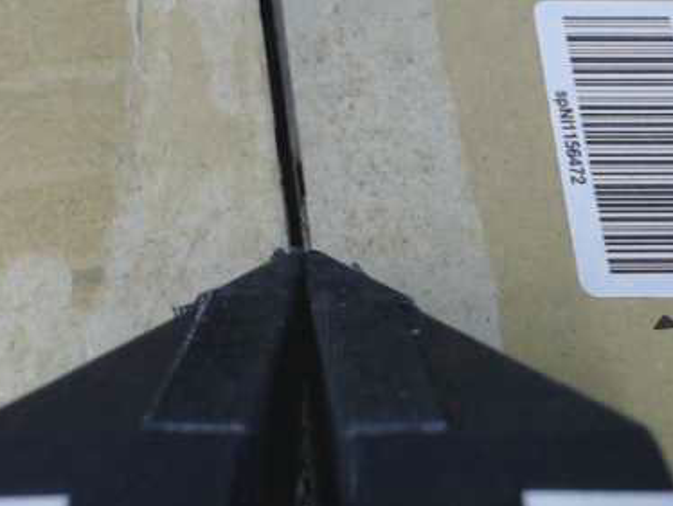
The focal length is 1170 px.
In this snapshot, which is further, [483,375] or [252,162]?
[252,162]

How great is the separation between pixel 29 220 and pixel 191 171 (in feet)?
0.09

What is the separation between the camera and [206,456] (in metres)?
0.10

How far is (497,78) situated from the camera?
0.614ft

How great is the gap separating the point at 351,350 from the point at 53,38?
0.10 meters

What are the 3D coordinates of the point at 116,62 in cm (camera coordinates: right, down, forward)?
(-3.6, -3.2, 19.3)

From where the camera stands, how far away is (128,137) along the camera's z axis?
0.19 meters

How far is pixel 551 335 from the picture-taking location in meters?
0.17

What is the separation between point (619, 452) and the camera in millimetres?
92

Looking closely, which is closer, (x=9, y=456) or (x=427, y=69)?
(x=9, y=456)

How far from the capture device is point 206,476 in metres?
0.09

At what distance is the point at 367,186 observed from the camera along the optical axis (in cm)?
17.8

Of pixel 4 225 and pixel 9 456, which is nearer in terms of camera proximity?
pixel 9 456

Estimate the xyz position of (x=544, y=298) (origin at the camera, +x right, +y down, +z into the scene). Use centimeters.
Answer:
(3.0, 0.6, 16.9)

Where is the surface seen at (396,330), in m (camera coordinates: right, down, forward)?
(0.006, 0.008, 0.123)

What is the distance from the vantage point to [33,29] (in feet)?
0.64

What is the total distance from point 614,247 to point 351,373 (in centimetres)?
7.3

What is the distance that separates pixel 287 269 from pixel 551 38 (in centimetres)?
6.8

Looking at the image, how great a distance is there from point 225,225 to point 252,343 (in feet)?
0.19

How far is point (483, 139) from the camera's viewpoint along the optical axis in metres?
0.18

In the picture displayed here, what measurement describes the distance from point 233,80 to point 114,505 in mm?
116
